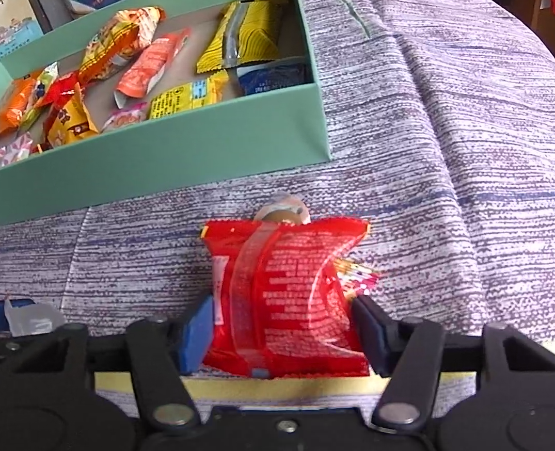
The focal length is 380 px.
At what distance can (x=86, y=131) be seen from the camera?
0.244 meters

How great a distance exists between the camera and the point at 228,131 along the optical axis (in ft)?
0.666

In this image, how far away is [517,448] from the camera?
0.042 metres

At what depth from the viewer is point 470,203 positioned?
18.7cm

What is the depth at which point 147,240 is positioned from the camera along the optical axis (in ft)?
0.733

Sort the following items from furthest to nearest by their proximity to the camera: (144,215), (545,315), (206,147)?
(144,215)
(206,147)
(545,315)

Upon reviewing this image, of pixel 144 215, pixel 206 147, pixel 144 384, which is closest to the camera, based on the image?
pixel 144 384

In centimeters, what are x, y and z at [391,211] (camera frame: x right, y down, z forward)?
(6.0, -0.7, 19.7)

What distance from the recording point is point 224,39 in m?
0.295

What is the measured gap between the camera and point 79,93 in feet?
0.820

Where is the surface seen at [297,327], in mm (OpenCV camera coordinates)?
(7, 34, 125)

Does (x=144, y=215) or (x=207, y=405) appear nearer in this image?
(x=207, y=405)

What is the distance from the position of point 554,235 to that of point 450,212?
6.5 centimetres

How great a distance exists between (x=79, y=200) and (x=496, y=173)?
270 millimetres

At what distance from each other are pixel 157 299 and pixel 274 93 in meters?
0.125

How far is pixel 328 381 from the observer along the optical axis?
0.515 ft

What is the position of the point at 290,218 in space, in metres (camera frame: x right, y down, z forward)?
(0.007, -0.004, 0.193)

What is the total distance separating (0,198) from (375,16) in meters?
0.351

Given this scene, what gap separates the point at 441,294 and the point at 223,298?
0.097 m

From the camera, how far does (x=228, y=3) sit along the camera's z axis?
1.153ft

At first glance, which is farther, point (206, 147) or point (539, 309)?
point (206, 147)

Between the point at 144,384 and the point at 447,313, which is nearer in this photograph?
the point at 144,384

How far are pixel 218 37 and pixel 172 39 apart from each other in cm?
8.2
